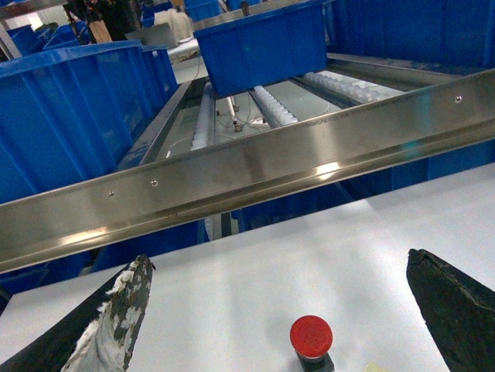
How much should the hand move in the plane at right angles to the fingers to point right at the red button seen at (311, 339)? No need to be exact. Reply in plain English.
=> Needs 4 cm right and 18 cm down to point at the red button seen at (311, 339).
The red button seen at (311, 339) — depth? No need to be exact. Reply in plain English.
=> Depth: 28 cm.
